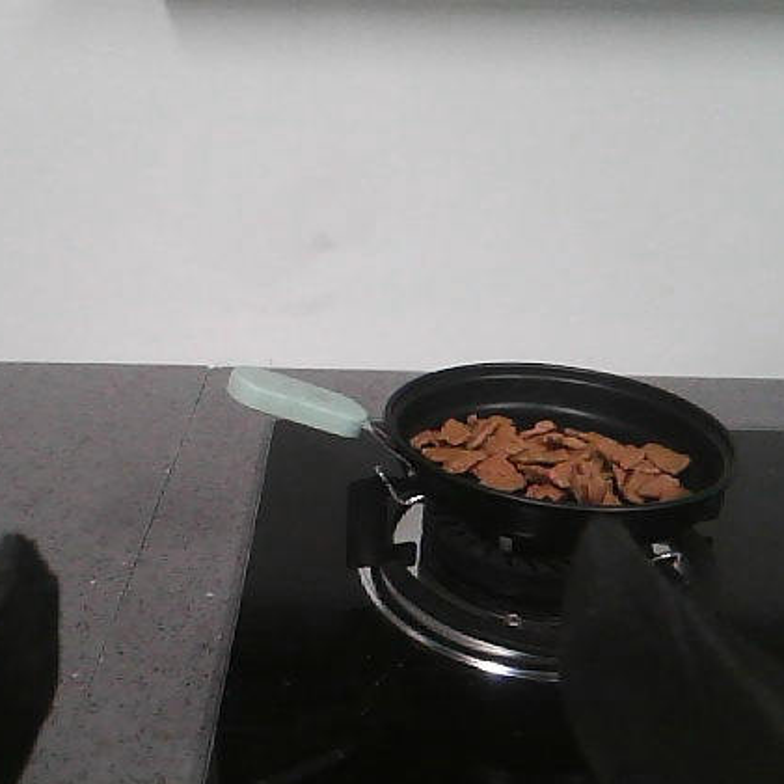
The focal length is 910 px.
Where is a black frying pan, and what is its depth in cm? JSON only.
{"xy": [632, 410], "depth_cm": 49.5}
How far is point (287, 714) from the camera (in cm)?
38.7
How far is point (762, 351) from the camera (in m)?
0.726
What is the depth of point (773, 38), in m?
0.623
